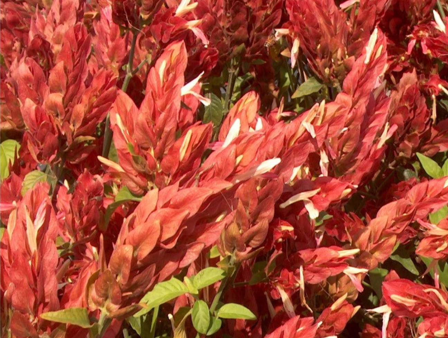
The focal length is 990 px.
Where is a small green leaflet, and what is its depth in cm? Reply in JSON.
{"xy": [162, 294], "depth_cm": 42.5}
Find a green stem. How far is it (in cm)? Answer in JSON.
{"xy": [124, 89], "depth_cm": 58.7}
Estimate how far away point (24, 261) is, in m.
0.39
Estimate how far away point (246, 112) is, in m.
0.50
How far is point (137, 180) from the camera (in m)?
0.46
